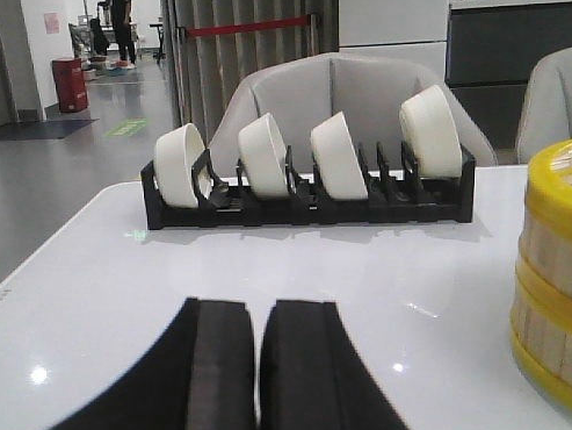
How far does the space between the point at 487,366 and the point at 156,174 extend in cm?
44.2

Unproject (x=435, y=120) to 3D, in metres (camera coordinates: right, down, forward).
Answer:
(0.174, -0.110, 0.673)

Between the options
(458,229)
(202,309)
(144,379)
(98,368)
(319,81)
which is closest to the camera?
(144,379)

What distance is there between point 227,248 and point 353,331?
0.726 feet

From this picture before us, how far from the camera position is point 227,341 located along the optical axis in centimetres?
10.5

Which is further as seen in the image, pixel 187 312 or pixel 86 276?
pixel 86 276

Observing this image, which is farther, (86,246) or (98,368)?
(86,246)

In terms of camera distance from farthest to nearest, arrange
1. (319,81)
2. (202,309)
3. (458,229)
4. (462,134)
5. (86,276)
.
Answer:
(319,81) → (462,134) → (458,229) → (86,276) → (202,309)

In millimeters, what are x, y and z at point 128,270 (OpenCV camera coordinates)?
(-173, 60, 616)

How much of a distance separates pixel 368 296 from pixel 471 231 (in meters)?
0.199

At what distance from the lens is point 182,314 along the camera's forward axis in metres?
0.120

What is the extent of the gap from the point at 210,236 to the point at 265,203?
8.1 centimetres

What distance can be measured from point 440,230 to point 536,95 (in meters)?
0.481

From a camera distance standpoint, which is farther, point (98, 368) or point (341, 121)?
point (341, 121)

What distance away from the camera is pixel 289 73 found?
41.08 inches

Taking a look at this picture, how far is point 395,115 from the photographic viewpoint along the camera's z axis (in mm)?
1016

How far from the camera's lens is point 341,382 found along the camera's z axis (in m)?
0.095

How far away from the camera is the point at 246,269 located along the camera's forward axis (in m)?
0.605

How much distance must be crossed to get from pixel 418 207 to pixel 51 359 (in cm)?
43.8

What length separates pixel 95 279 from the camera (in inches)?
23.53

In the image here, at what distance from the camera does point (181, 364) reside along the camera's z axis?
3.77 inches

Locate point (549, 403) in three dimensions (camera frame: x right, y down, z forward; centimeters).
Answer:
(17.6, 12.6, 39.4)

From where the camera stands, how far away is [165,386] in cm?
8.9
